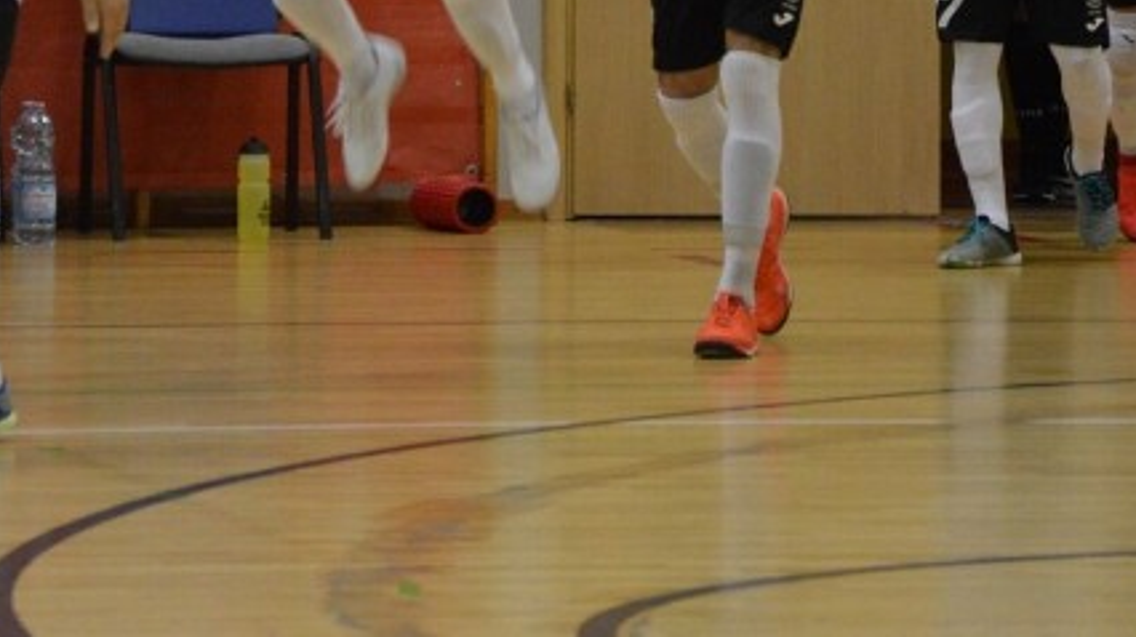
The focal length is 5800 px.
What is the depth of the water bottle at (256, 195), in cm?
1942.2
